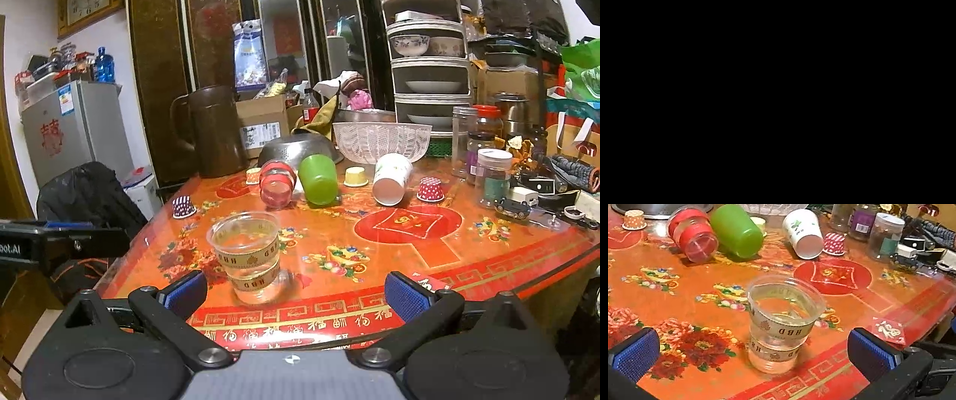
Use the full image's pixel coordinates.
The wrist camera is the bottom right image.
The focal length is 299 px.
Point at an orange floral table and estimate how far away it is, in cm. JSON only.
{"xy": [672, 274], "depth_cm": 43.2}
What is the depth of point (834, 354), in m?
0.324
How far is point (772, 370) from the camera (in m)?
0.285
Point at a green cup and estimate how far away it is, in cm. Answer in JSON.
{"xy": [737, 231], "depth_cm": 47.7}
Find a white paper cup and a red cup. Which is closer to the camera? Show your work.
White paper cup: at (803, 232), depth: about 51.3 cm
Red cup: at (692, 233), depth: about 43.8 cm
Compare the depths: 43.8 < 51.3
Answer: red cup
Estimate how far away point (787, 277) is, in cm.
47.3
